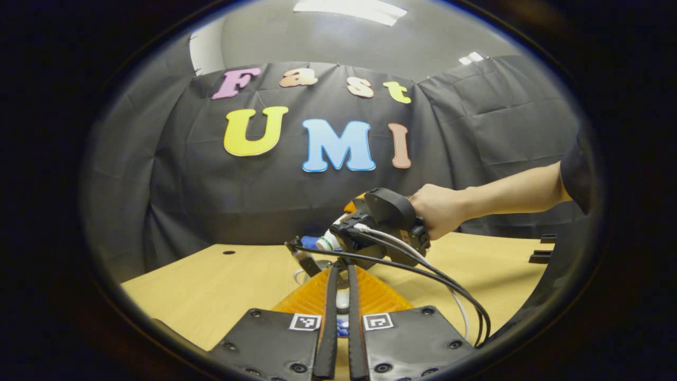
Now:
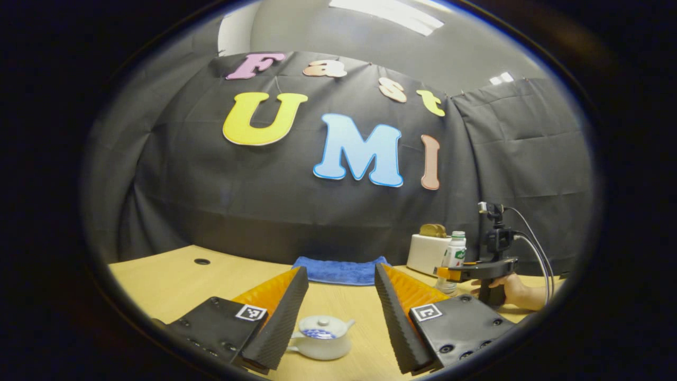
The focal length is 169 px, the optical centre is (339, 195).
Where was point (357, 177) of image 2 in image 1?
[337, 167]
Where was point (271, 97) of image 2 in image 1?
[258, 112]
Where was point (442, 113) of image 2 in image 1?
[408, 100]
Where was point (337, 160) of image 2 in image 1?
[320, 156]
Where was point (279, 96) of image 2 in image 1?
[264, 111]
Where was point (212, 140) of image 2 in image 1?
[217, 156]
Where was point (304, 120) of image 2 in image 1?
[288, 128]
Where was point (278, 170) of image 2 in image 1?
[276, 171]
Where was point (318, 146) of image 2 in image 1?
[303, 147]
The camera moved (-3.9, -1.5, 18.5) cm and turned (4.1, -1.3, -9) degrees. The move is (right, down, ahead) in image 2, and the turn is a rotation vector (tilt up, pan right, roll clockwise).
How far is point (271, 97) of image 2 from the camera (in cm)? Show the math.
In image 1: (258, 112)
Lens distortion: too large to triangulate
Depth by eye ≈ 63.1 cm
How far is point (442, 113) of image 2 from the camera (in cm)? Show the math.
In image 1: (408, 100)
Lens distortion: too large to triangulate
Depth by eye ≈ 89.6 cm
